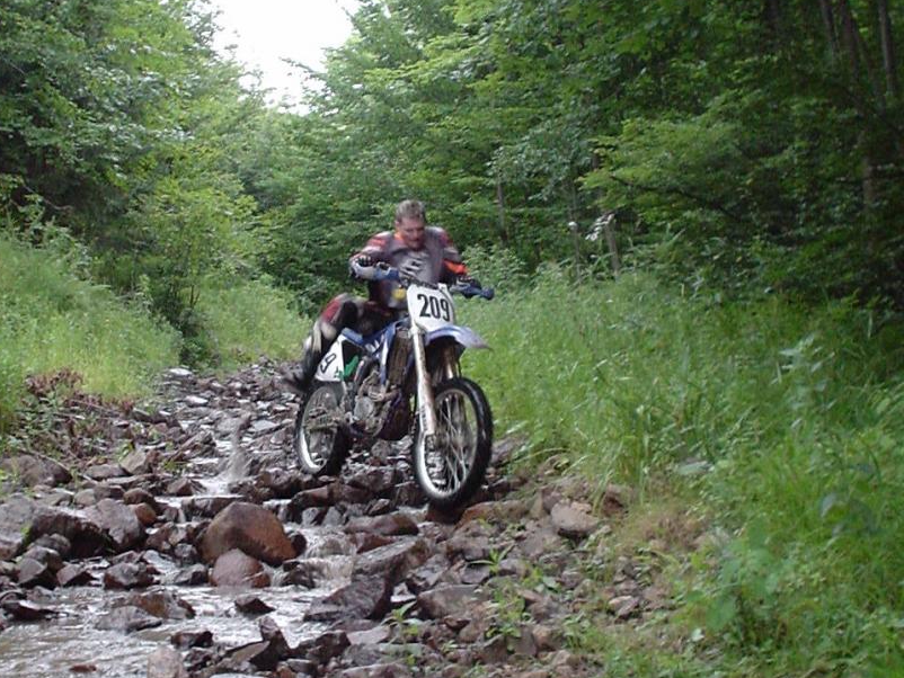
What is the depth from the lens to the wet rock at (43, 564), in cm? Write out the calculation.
Edges: (16, 565), (62, 565)
Real size parallel to the image plane ≈ 21.7 cm
Size in pixels = 62 - 16 = 46 px
Focal length ≈ 1100 px
Distance from the camera = focal length * real size / size in pixels = 1100 * 21.7 / 46 = 518.9 cm
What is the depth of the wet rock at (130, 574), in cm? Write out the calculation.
Edges: (104, 572), (157, 577)
Real size parallel to the image plane ≈ 25.5 cm
Size in pixels = sqrt((157 - 104)^2 + (577 - 572)^2) = 53 px
Distance from the camera = focal length * real size / size in pixels = 1100 * 25.5 / 53 = 529.2 cm
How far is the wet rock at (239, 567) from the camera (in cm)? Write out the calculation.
Edges: (209, 573), (269, 573)
Real size parallel to the image plane ≈ 29.8 cm
Size in pixels = 269 - 209 = 60 px
Distance from the camera = focal length * real size / size in pixels = 1100 * 29.8 / 60 = 546.3 cm
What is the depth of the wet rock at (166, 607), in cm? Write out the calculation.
Edges: (136, 592), (192, 619)
Real size parallel to the image plane ≈ 27.2 cm
Size in pixels = sqrt((192 - 136)^2 + (619 - 592)^2) = 62 px
Distance from the camera = focal length * real size / size in pixels = 1100 * 27.2 / 62 = 482.6 cm
